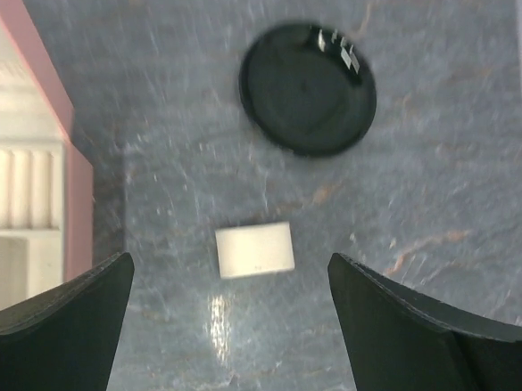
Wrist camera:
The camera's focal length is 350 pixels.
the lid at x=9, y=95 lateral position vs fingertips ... Left 146 mm.
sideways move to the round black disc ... Right 81 mm.
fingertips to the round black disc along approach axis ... 266 mm.
